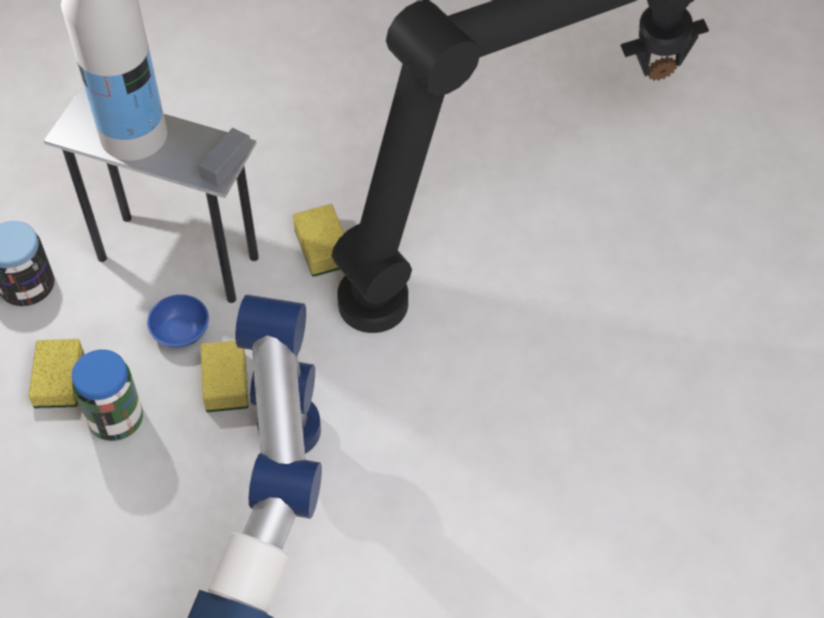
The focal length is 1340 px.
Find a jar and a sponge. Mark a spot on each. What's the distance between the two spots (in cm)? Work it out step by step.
Jar: pixel (106, 395), depth: about 170.3 cm
Sponge: pixel (54, 373), depth: about 182.1 cm
Offset in the image plane: about 10.0 cm
Depth offset = 182.1 - 170.3 = 11.8 cm
Total distance = sqrt(offset in the image plane^2 + depth offset^2) = sqrt(10.0^2 + 11.8^2) = 15.5 cm
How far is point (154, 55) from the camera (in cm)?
219.7
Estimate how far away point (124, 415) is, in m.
1.754
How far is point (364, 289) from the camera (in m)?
1.801
